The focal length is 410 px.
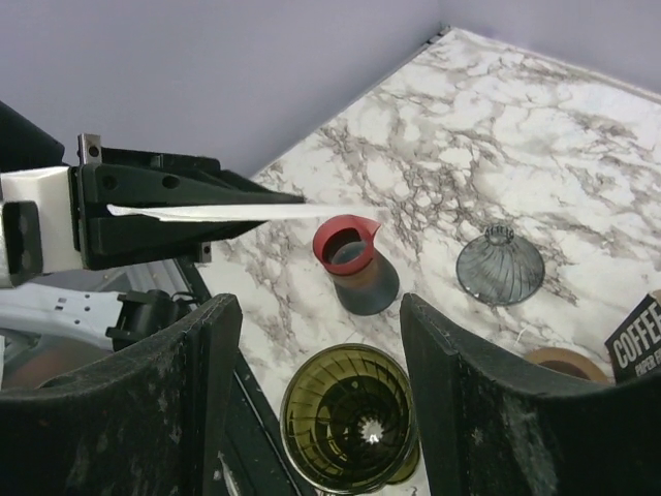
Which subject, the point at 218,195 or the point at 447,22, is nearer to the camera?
the point at 218,195

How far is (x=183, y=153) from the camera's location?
0.732 metres

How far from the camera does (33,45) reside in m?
0.528

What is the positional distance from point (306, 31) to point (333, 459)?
69.5 centimetres

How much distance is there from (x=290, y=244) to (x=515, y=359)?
60.2 centimetres

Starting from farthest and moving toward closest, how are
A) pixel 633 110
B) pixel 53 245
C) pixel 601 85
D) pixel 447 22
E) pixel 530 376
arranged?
pixel 447 22, pixel 601 85, pixel 633 110, pixel 53 245, pixel 530 376

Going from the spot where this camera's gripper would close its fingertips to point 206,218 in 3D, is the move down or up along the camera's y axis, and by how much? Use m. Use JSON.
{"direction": "up", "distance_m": 0.039}

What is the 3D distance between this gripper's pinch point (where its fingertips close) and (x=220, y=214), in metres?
0.122

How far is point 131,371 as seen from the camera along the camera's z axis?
7.8 cm

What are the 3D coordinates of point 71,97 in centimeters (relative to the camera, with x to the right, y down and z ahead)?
(-38.4, -22.5, 58.7)

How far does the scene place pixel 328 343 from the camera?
22.06 inches

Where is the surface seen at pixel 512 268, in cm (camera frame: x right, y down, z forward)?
(23.5, 2.3, 52.9)

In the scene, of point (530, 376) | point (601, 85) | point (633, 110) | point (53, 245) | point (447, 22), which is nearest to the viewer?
point (530, 376)

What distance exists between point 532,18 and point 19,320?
0.892 meters

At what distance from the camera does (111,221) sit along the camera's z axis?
0.226m

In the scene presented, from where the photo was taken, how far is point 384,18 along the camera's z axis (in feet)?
2.630

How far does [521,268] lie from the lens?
1.725ft

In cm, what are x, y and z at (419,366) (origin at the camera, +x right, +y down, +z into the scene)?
(2.4, 3.3, 11.5)

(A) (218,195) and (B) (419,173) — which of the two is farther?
(B) (419,173)

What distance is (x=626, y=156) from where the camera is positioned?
560 millimetres

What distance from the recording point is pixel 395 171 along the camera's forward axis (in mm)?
685

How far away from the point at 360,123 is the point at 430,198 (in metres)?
0.238

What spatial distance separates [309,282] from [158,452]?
543 mm

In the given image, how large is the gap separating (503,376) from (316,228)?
0.609 meters

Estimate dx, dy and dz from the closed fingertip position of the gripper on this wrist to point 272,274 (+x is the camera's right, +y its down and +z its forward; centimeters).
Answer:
(-9.3, 1.8, 50.6)

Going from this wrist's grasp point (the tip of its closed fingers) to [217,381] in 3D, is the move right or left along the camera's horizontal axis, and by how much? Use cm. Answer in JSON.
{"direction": "left", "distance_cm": 2.8}

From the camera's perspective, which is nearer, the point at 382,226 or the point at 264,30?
the point at 382,226
